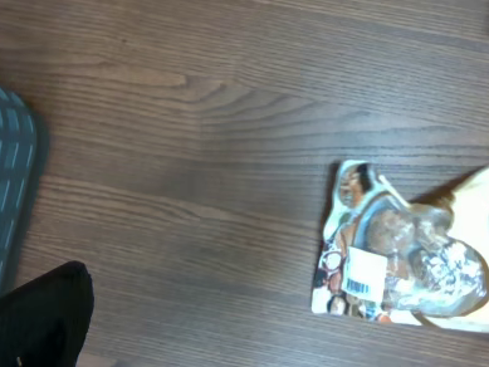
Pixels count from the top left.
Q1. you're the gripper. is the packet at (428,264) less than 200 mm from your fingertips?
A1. nope

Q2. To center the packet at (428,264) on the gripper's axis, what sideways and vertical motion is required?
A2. 122 mm right, 210 mm down

